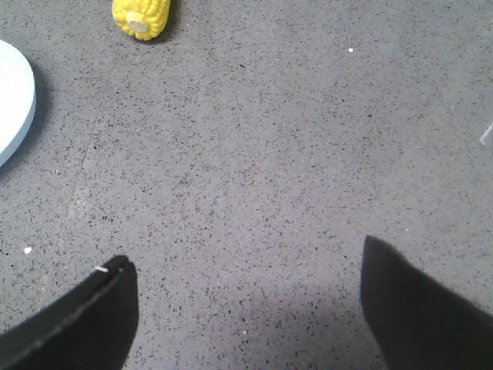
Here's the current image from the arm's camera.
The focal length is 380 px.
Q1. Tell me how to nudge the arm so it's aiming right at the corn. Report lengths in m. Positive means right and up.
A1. -0.098, 0.083

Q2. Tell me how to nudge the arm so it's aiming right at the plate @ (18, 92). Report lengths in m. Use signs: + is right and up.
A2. -0.205, 0.021

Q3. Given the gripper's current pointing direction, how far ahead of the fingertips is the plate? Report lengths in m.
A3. 0.244

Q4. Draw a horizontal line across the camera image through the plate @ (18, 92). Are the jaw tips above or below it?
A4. below

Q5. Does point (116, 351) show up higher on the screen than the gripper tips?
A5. no

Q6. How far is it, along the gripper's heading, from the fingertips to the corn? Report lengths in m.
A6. 0.281

